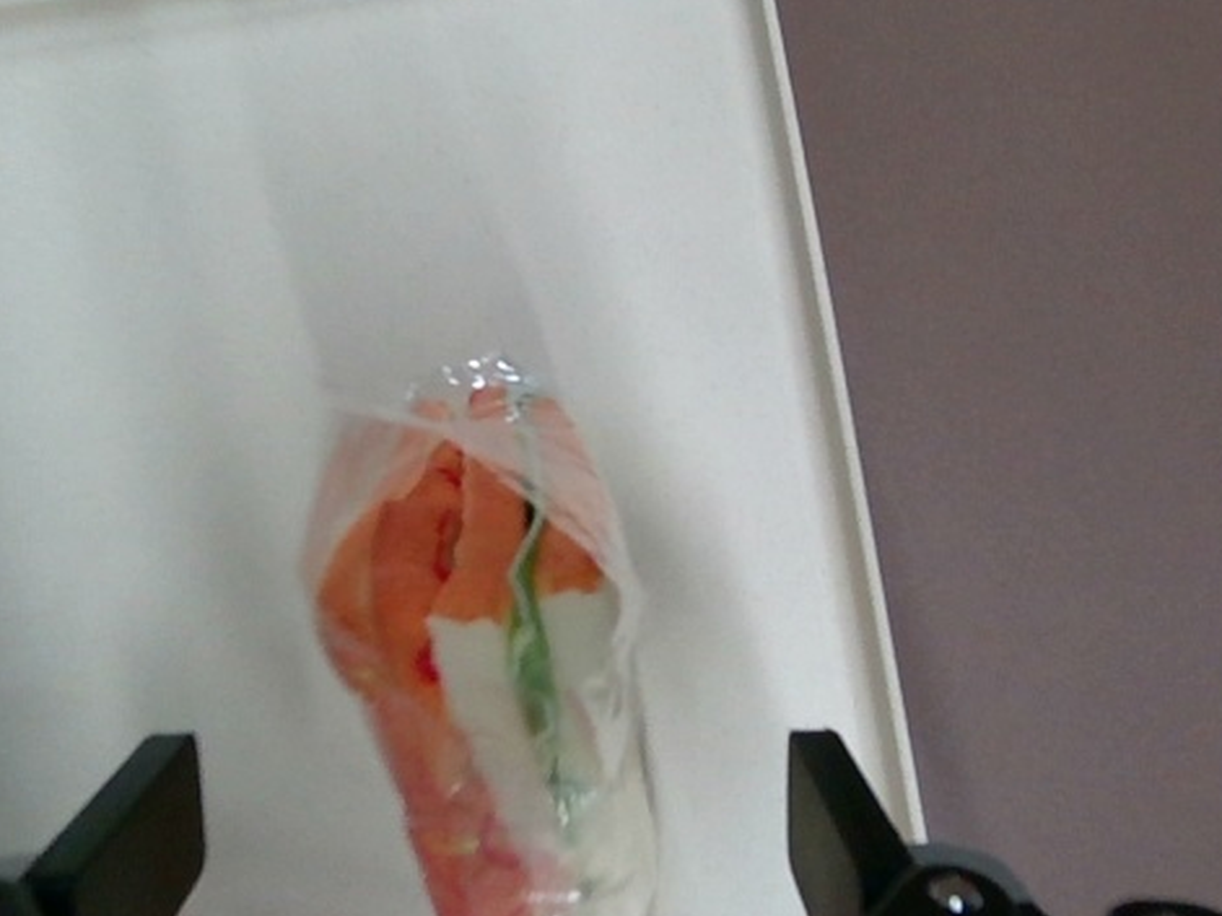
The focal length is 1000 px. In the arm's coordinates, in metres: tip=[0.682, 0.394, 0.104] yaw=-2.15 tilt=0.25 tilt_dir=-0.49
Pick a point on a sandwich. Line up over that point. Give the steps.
Sandwich: at (494, 709)
Going straight down, the gripper lands at: (522, 697)
Offset right in the image ~ -0.006 m
Offset up in the image ~ -0.002 m
Image right, in the arm's axes = (cos(yaw), sin(yaw)) = (cos(-2.15), sin(-2.15)) = (-0.547, -0.837)
Image up, in the arm's axes = (-sin(yaw), cos(yaw)) = (0.837, -0.547)
Move = offset right * image right + offset up * image up = -0.006 * (-0.547, -0.837) + (-0.002) * (0.837, -0.547) = (0.002, 0.006) m
New position = tip + move = (0.682, 0.394) + (0.002, 0.006) = (0.684, 0.400) m
Distance to move = sqrt(0.002**2 + 0.006**2) = 0.006 m
Already lined up (within 0.02 m)? 0.006 < 0.02, so yes
